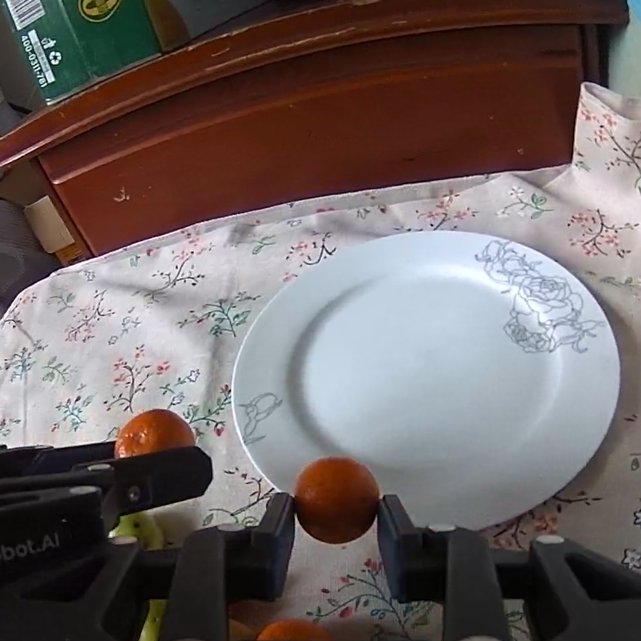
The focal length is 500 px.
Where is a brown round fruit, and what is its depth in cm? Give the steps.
Position in the image: (338, 495)
Edges: (326, 542), (344, 457)
Span in the image = √((344 - 326)² + (542 - 457)²) = 87 px
Real span ≈ 2.5 cm
Distance from the camera = focal length · real span / span in the image = 500 · 2.5 / 87 = 14.4 cm
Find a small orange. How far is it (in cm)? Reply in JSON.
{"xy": [156, 429], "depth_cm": 17.3}
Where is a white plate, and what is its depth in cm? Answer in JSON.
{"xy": [453, 362], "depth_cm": 25.6}
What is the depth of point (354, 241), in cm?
33.5
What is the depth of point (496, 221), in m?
0.326
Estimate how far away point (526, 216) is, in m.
0.317
